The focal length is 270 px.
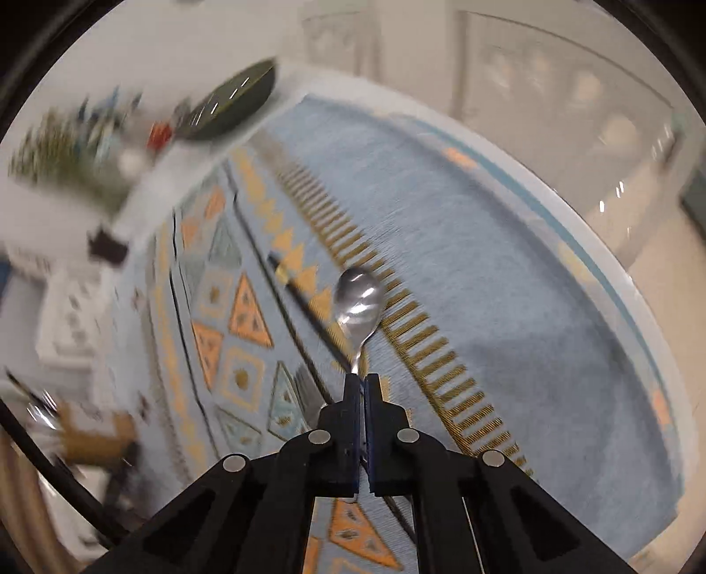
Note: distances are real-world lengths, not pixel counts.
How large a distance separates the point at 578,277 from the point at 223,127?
53.5cm

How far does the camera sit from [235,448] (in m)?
0.20

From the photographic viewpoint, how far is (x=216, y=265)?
26.7cm

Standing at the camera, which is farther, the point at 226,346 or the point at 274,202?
the point at 274,202

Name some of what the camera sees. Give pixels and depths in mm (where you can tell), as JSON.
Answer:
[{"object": "dark oval dish", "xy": [233, 103], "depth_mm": 313}, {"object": "fork", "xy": [305, 389], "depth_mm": 192}, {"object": "runner", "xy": [507, 287], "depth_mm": 161}, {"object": "steel spoon", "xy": [358, 300], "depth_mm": 193}, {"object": "holder", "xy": [95, 436]}, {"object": "plant", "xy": [66, 149]}]

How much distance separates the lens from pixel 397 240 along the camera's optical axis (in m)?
0.20

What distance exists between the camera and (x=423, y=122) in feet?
0.79

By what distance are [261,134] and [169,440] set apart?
1.458 ft

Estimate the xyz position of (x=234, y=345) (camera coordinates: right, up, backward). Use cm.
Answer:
(-10.7, -2.9, -22.6)

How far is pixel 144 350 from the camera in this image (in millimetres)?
285

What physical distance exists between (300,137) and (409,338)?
28.8 centimetres

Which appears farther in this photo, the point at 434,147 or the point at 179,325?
the point at 179,325

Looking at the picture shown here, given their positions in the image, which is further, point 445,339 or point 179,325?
point 179,325

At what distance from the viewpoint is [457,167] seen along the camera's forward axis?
197 mm

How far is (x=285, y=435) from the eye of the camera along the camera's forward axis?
0.19 metres

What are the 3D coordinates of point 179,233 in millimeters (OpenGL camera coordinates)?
(-262, 119, -335)

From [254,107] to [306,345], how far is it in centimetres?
45.2

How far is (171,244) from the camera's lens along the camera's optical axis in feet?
1.10
